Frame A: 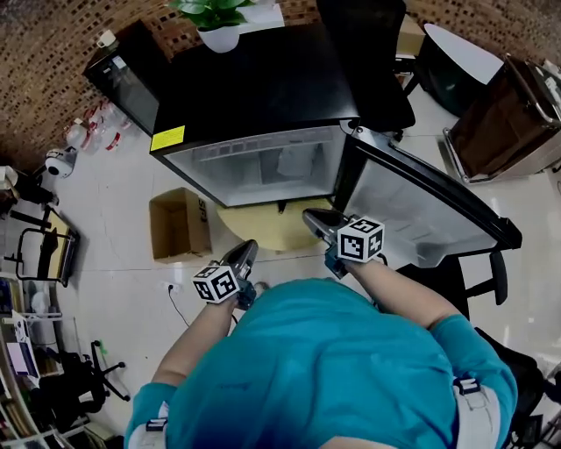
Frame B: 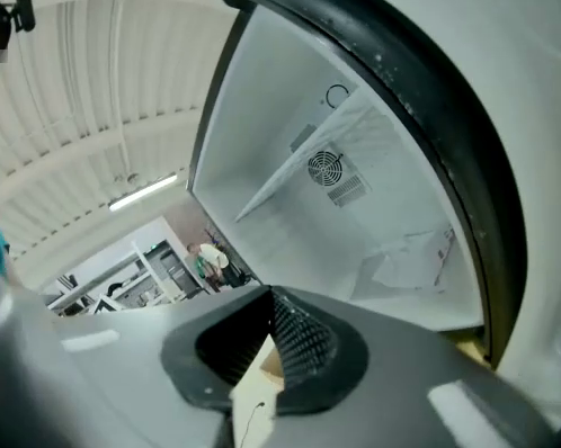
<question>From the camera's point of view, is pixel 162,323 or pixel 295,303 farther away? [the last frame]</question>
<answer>That's pixel 295,303.</answer>
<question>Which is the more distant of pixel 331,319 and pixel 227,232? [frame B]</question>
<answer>That's pixel 227,232.</answer>
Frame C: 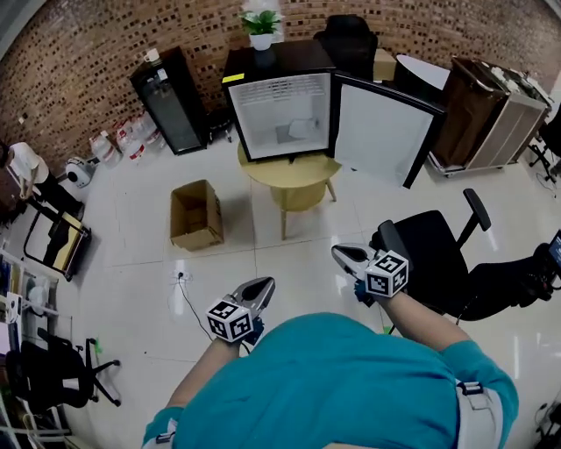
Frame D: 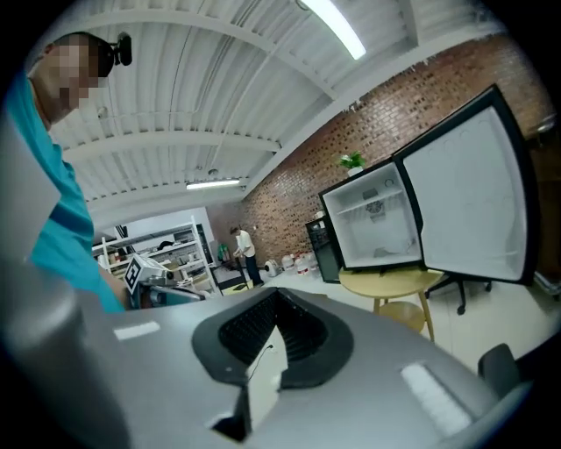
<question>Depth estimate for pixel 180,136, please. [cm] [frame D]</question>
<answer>It's 158.9 cm away.</answer>
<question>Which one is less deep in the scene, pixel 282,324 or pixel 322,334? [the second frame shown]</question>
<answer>Pixel 322,334 is nearer the lens.</answer>
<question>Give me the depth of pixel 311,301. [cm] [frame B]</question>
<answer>Approximately 8.4 cm.</answer>
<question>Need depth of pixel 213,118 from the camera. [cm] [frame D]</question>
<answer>Approximately 165.4 cm.</answer>
